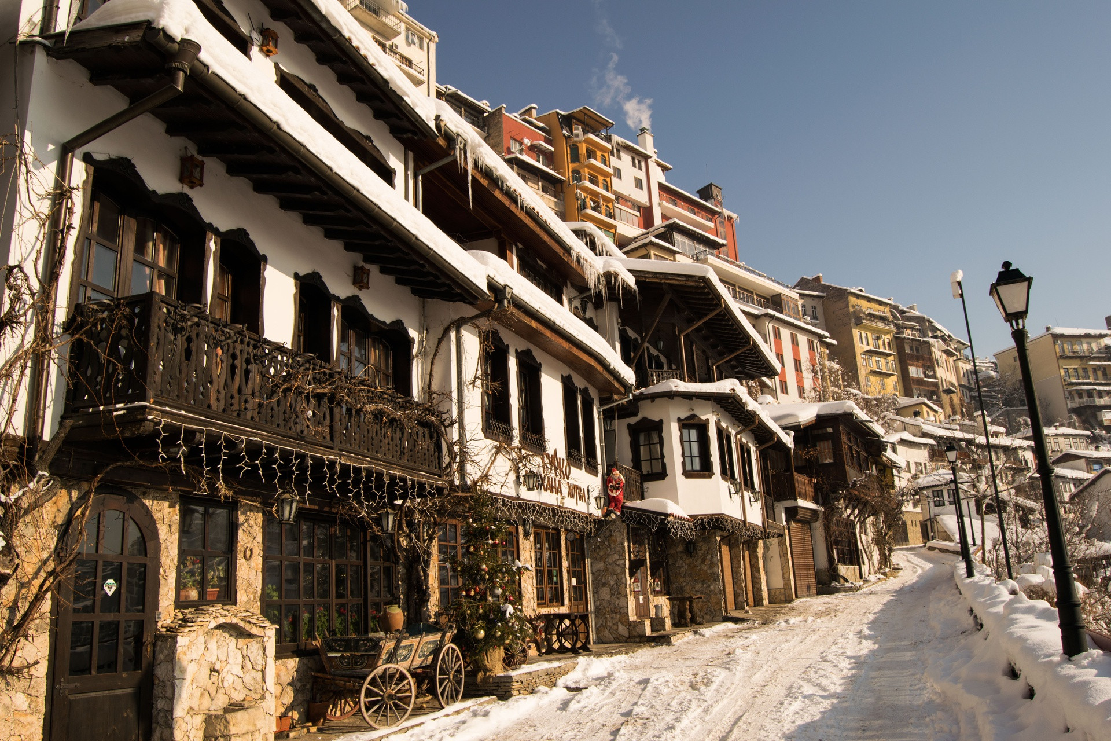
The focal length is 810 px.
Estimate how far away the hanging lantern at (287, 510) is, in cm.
965.6
